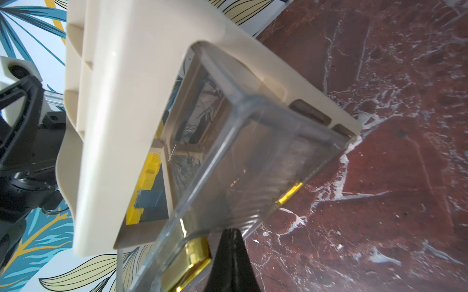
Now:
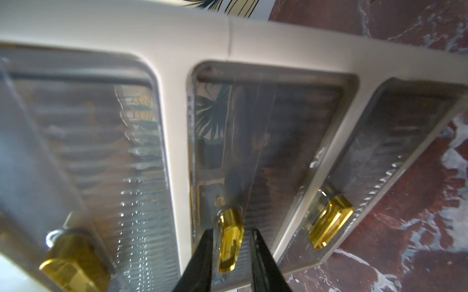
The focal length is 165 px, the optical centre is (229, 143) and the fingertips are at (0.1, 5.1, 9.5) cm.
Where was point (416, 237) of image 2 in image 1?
[320, 195]
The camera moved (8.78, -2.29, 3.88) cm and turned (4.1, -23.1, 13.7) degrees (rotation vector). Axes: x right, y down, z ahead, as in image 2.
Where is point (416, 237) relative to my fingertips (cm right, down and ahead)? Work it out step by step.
Same point in image 1: (320, 195)
Lens distortion: small
Corrected for the turn = (320, 195) rotated by (-4.1, 23.1, -13.7) degrees = (464, 190)
Shift in x = 464 - 416 = 48 px
Pixels from centre = 464 - 229 = 235 px
Depth = (focal length · move right - pixels from centre · move ahead) / shift = (165 · 8.78 - 235 · 3.88) / 48 = (1448.7 - 911.8) / 48 = 536.9 / 48 = 11.2 cm
Right of the camera ≈ 12.7 cm
Down from the camera ≈ 6.0 cm
From the fingertips = (right, down, depth) - fingertips = (12.7, 6.0, 11.2) - (0.1, 5.1, 9.5) = (12.6, 0.9, 1.7) cm
Would closing now pinch that exact spot? no
